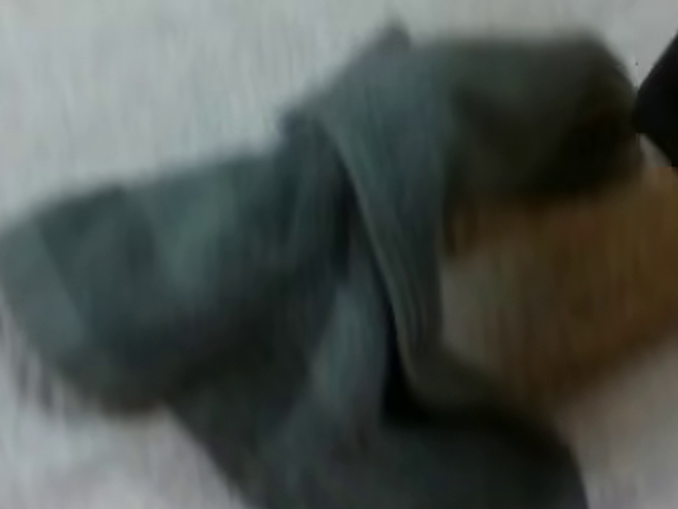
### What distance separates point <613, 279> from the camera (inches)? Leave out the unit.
17

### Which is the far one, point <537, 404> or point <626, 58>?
point <626, 58>

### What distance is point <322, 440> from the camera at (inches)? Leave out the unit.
15

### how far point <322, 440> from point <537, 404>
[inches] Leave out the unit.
3

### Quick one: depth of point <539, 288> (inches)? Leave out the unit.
17

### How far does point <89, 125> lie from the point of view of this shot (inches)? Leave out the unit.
17

